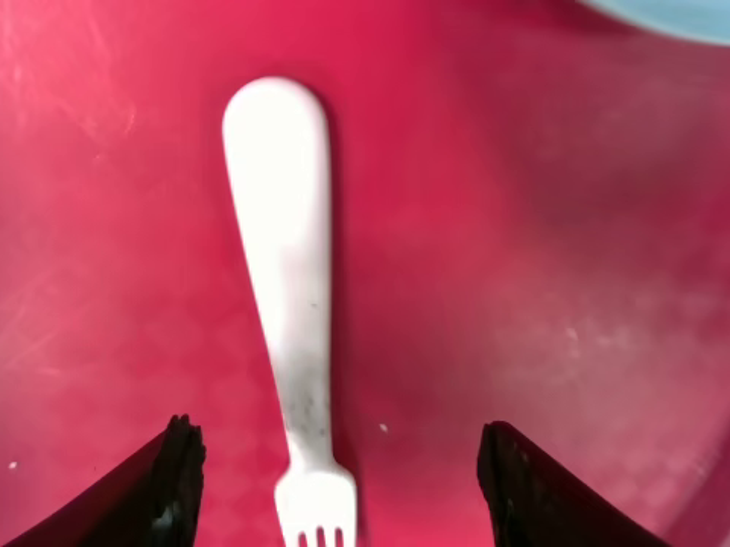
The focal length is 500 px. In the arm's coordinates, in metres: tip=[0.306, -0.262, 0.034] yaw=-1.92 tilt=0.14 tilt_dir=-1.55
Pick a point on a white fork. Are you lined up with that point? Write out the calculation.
White fork: pixel (283, 289)
Where the gripper would land: (322, 348)
Offset right in the image ≈ -0.009 m
Offset up in the image ≈ 0.018 m
Image right, in the arm's axes = (cos(yaw), sin(yaw)) = (cos(-1.92), sin(-1.92)) = (-0.342, -0.940)
Image up, in the arm's axes = (-sin(yaw), cos(yaw)) = (0.940, -0.342)
Move = offset right × image right + offset up × image up = -0.009 × (-0.342, -0.940) + 0.018 × (0.940, -0.342) = (0.020, 0.002) m
Target = tip + move = (0.306, -0.262) + (0.020, 0.002) = (0.326, -0.260) m
Distance to move = √(0.020² + 0.002²) = 0.02010 m
Lined up (within 0.02 m)? 0.02010 ≥ 0.02, so no
